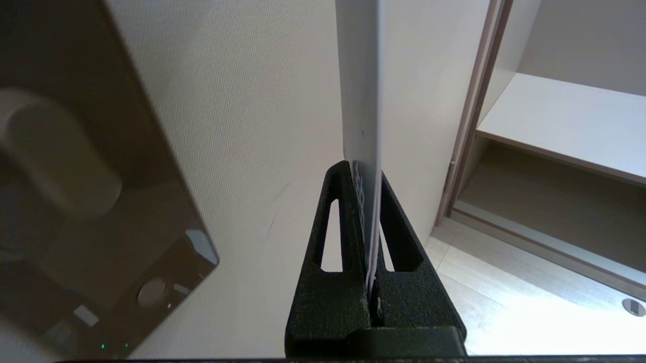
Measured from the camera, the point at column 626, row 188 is 45.7 in away.
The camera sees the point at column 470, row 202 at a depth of 45.7 in.
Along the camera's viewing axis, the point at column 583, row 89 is 42.3 in out.
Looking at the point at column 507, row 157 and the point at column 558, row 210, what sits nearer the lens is the point at column 558, row 210.
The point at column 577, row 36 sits 41.0 in from the camera.
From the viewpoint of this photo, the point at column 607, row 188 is 46.1 in away.
